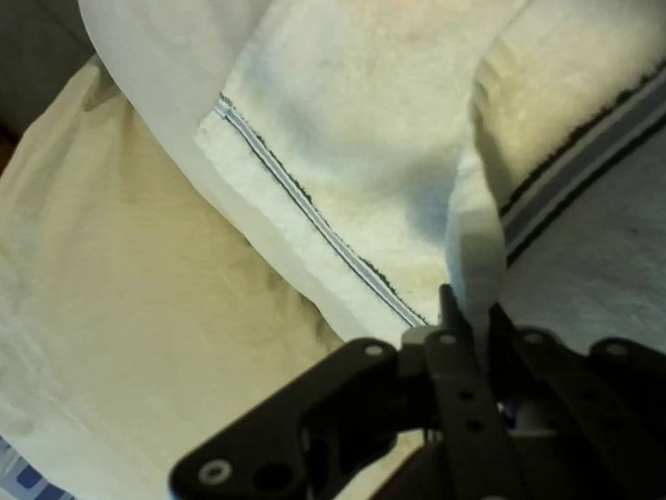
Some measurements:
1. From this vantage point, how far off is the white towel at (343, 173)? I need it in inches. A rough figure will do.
approximately 9 inches
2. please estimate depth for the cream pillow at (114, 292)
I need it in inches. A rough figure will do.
approximately 16 inches
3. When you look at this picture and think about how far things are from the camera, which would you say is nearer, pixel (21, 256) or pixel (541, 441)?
pixel (541, 441)
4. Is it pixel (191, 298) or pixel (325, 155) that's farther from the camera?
pixel (191, 298)
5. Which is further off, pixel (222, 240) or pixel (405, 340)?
pixel (222, 240)
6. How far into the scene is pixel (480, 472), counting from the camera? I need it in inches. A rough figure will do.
approximately 3 inches
